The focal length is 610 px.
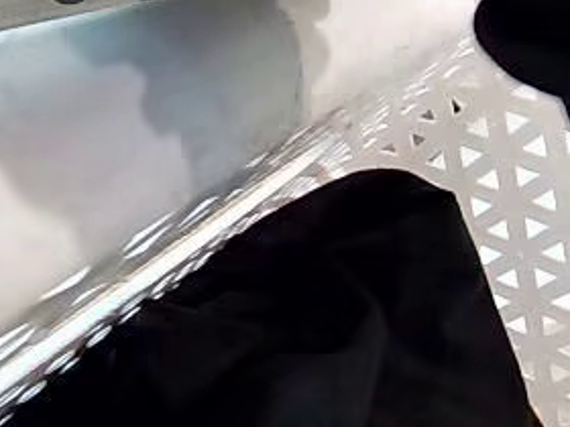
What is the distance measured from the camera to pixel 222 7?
7.7 cm

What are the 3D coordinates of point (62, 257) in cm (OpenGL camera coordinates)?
(-2.4, -0.5, -6.5)

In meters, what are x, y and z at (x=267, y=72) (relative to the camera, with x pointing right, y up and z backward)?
(-0.002, 0.019, -0.080)

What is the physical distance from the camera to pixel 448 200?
0.702 feet

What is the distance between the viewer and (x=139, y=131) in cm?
6.6

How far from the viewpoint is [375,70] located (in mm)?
103

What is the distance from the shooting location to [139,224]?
0.073 m

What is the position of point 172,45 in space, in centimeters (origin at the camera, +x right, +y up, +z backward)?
(-1.3, 1.9, -6.8)

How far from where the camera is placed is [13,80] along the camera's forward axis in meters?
0.052

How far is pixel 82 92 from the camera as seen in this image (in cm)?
5.8

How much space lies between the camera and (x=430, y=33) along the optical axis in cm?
11.3

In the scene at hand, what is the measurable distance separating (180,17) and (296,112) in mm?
24

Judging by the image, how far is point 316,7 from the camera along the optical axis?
0.090 m
